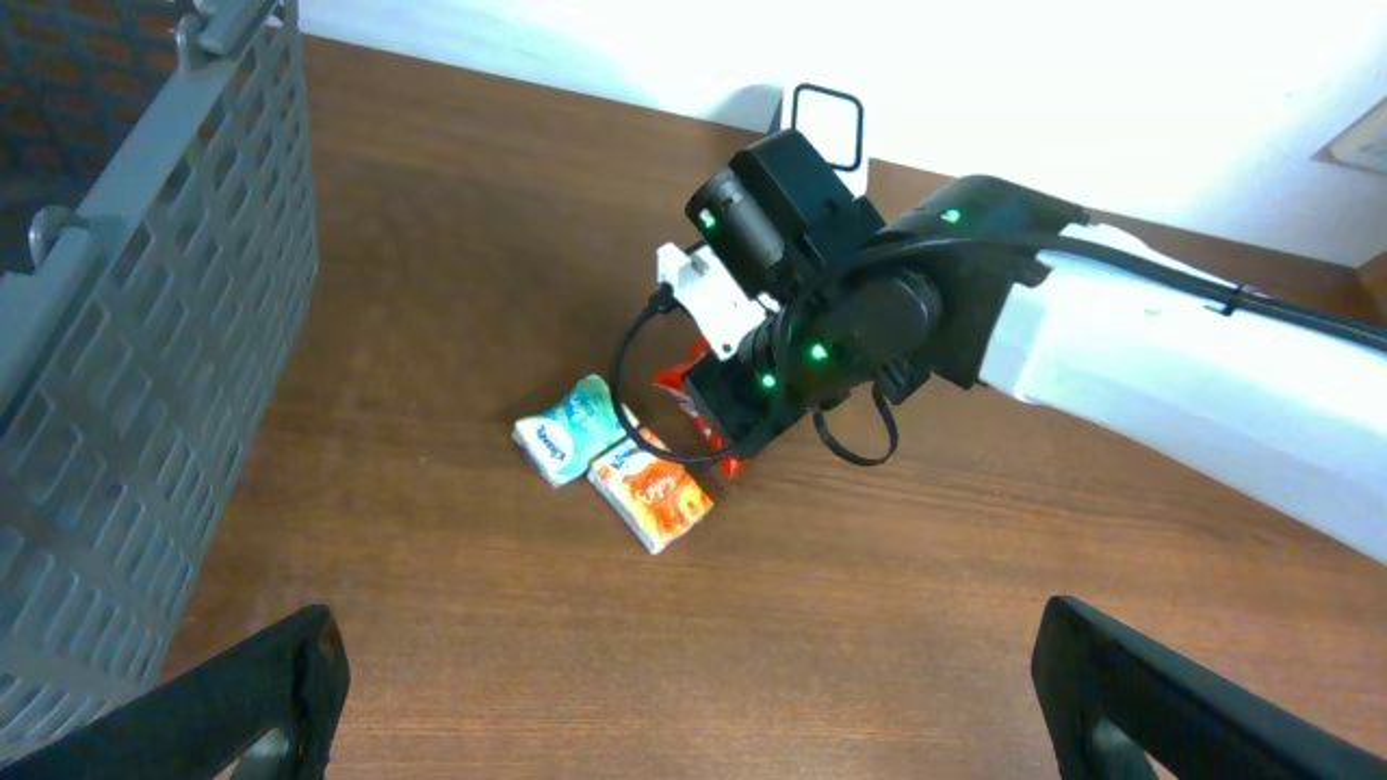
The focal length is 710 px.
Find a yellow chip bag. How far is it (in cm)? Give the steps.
Pixel: (646, 486)
Opposite edges: (616, 449), (686, 531)
Size in pixels = √((686 − 616)² + (531 − 449)²) = 108 px
Actual size ≈ 7.5 cm
Depth = focal length × actual size ÷ size in pixels = 710 × 7.5 ÷ 108 = 49.3 cm
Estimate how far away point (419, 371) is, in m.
0.514
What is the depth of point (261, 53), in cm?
31.1
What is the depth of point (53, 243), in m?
0.218
